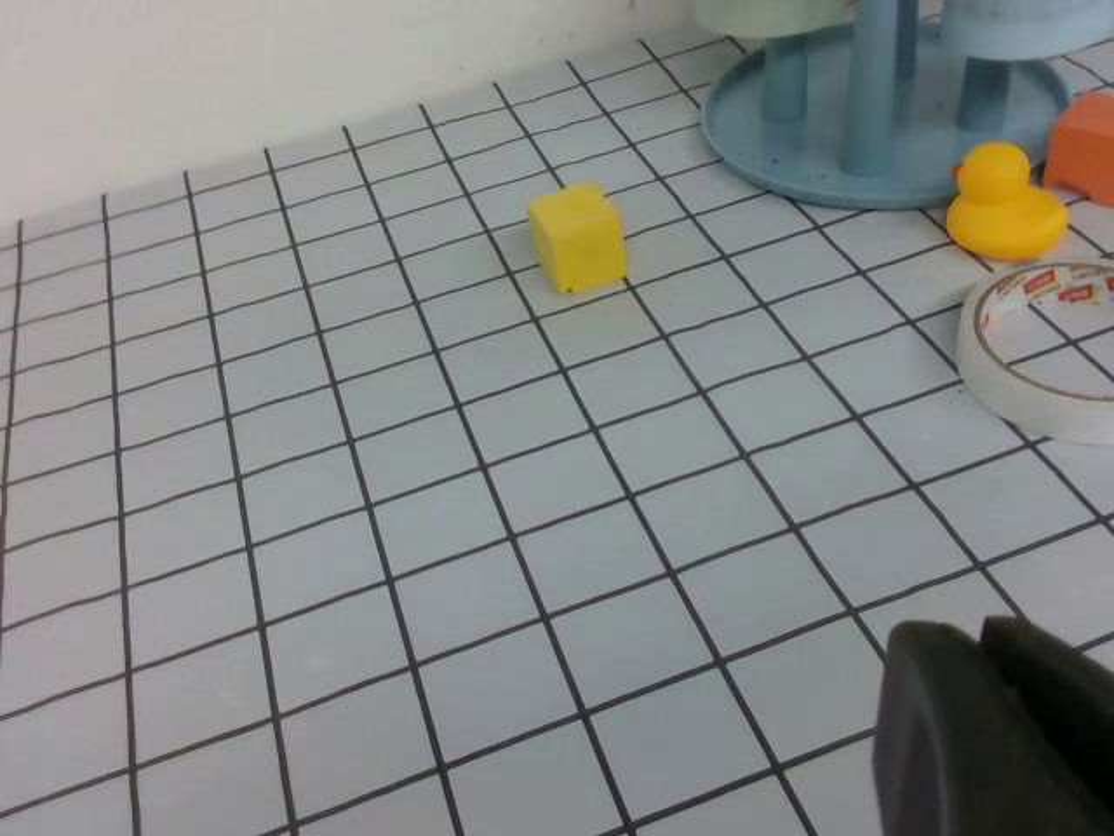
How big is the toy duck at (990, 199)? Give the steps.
Physical size: about 5.1 cm
Endpoints: (963, 163), (1035, 257)
Apparent size = sqrt((1035 - 963)^2 + (257 - 163)^2) = 118 px
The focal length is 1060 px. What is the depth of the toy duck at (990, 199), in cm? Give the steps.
Distance from the camera = focal length * physical size / apparent size = 1060 * 5.1 / 118 = 45.8 cm
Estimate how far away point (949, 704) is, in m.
0.093
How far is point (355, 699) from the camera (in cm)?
35.5
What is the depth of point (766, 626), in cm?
35.5
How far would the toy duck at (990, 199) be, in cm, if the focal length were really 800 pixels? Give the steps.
Distance from the camera = focal length * physical size / apparent size = 800 * 5.1 / 118 = 34.6 cm
